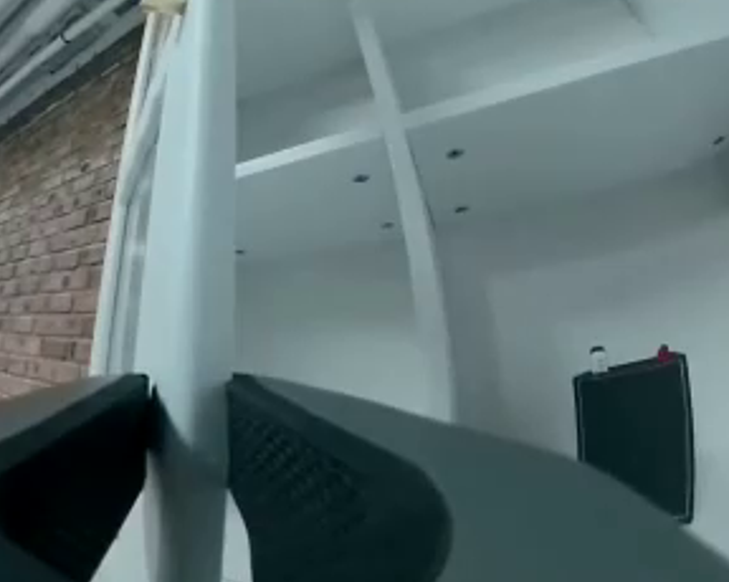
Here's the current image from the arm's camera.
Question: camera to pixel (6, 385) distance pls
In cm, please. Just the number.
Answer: 75.7

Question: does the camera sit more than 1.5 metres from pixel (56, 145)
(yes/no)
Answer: no

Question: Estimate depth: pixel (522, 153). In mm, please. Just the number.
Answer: 346

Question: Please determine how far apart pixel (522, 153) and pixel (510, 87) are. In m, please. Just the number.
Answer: 0.086

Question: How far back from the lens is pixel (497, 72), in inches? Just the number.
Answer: 20.7

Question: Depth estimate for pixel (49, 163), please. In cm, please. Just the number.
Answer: 91.8

